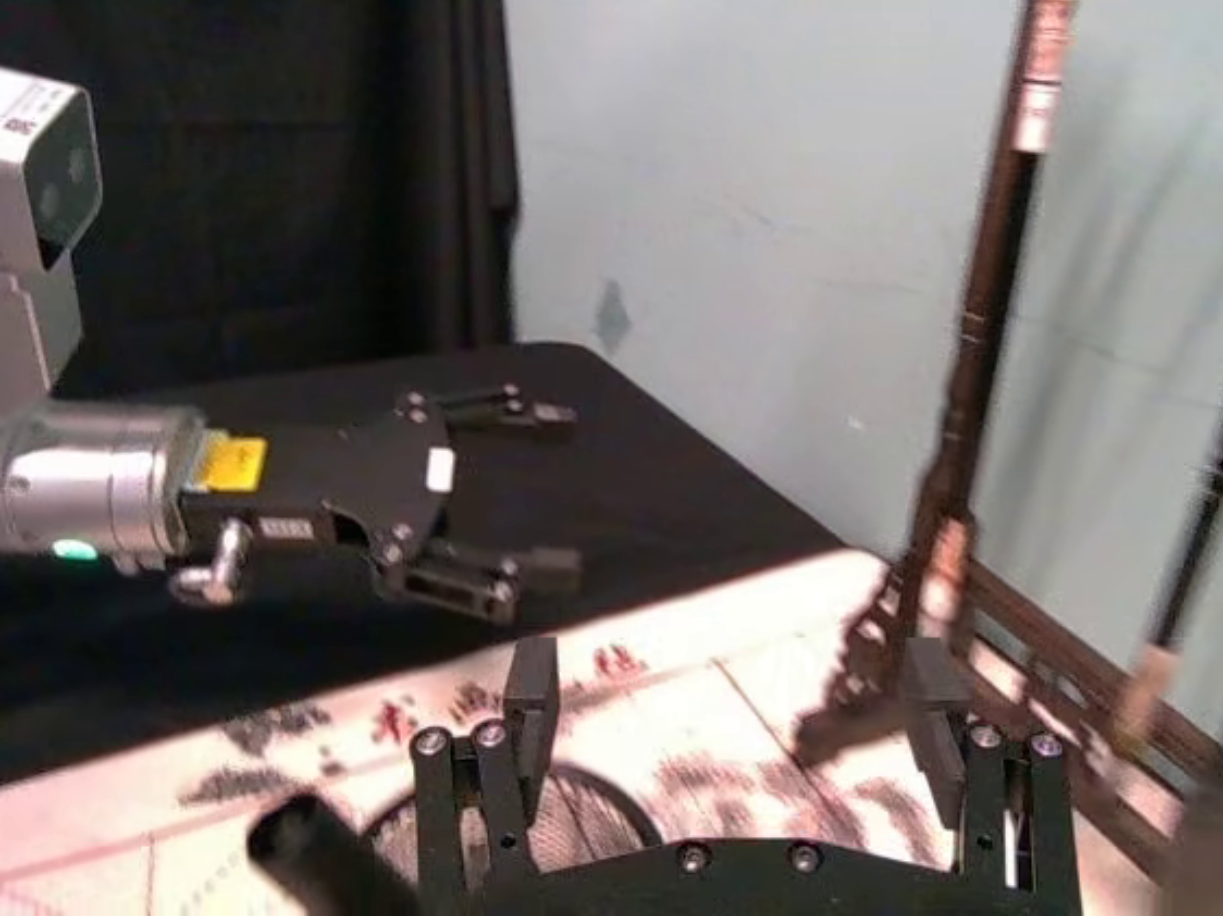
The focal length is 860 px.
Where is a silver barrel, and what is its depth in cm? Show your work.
Location: (94, 475)
Edge pixels: (96, 549), (103, 405)
Size in pixels = sqrt((103 - 96)**2 + (549 - 405)**2) = 144 px
Physical size ~ 5.2 cm
Depth = focal length * physical size / size in pixels = 860 * 5.2 / 144 = 31.1 cm
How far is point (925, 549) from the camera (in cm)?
33.0
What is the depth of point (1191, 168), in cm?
34.3
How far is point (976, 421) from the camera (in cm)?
31.1
